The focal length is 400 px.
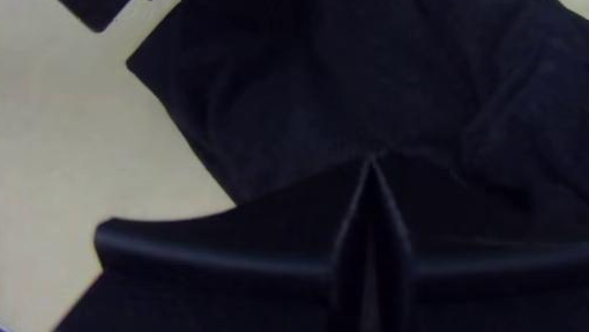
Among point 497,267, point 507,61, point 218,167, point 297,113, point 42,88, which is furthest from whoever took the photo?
point 42,88

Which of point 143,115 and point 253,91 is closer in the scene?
point 253,91

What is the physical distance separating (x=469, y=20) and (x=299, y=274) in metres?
0.155

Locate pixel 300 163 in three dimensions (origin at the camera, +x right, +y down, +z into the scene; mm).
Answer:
(3, -1, 172)

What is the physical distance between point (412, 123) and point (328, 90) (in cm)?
4.1

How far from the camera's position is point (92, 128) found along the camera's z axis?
0.856 ft

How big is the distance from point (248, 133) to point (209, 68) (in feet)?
0.134

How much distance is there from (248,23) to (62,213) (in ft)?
0.686

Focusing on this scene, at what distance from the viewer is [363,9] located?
0.581 feet

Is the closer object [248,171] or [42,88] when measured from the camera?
[248,171]

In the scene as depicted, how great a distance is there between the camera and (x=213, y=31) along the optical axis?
0.645 ft

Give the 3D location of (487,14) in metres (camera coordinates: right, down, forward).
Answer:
(0.085, -0.065, 0.151)

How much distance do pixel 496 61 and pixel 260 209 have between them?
0.130 metres

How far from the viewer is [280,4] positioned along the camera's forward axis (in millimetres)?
184

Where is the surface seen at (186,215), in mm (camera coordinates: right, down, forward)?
(-63, 31, 226)

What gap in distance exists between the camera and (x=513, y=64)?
141mm

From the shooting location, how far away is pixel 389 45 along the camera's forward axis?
0.557 feet

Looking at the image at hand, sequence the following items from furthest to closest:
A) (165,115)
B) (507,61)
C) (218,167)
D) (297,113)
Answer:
1. (165,115)
2. (218,167)
3. (297,113)
4. (507,61)

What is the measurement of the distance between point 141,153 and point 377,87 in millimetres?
156

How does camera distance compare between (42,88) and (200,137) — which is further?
(42,88)

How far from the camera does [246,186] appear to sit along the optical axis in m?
0.188

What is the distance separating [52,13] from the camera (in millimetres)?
300

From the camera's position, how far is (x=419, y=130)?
0.518 feet
